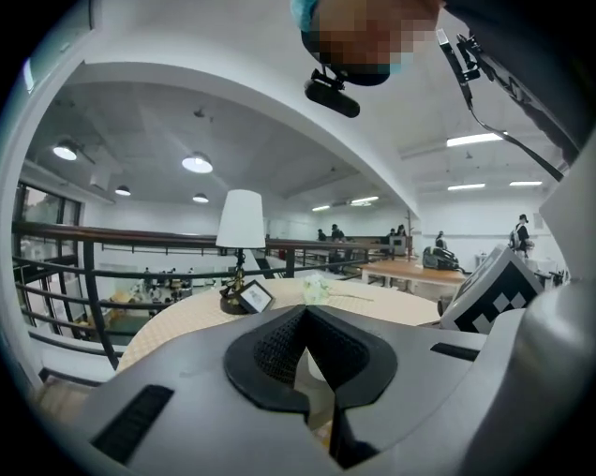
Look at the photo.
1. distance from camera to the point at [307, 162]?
Maybe 139.3in.
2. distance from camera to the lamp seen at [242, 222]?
Maybe 15.0in.
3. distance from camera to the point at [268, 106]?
Maybe 36.2in.
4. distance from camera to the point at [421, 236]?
Maybe 168.7in.
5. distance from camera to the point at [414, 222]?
Maybe 175.5in.
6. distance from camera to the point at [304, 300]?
Maybe 20.3in.
